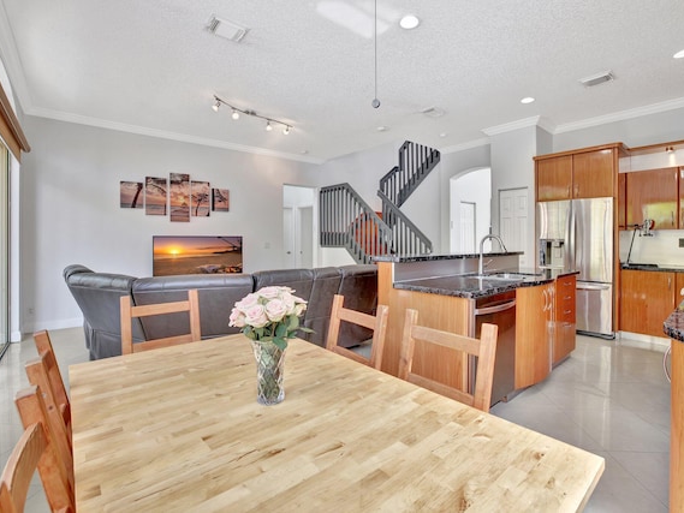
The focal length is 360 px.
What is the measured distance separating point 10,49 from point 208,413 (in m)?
4.16

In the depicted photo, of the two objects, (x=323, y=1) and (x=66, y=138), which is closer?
(x=323, y=1)

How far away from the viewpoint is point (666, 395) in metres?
2.71

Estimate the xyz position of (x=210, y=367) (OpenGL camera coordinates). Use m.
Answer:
(-0.52, -0.44, -1.48)

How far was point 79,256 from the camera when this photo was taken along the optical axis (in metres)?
5.28

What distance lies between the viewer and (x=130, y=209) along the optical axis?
5.64 metres

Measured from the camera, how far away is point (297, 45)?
124 inches

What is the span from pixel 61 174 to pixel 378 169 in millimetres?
4978

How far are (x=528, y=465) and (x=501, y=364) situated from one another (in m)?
1.83

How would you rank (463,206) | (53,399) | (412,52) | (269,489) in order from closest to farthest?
1. (269,489)
2. (53,399)
3. (412,52)
4. (463,206)

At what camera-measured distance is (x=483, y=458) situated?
2.75ft

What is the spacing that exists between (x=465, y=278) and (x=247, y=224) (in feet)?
15.5

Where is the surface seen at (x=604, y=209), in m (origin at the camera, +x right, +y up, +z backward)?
(3.20, 0.57, -4.31)

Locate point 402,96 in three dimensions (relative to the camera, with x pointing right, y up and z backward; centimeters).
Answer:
(71, 187, -422)

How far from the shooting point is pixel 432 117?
485cm

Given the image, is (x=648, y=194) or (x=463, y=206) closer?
(x=648, y=194)

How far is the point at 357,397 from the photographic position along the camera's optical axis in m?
1.17

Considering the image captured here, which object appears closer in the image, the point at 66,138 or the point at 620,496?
the point at 620,496

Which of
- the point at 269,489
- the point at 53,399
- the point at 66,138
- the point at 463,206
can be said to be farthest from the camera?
the point at 463,206

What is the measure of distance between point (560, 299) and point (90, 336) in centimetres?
431

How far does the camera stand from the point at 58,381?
4.25 ft

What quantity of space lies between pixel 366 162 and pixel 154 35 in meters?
4.62

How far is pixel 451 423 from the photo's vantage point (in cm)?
100
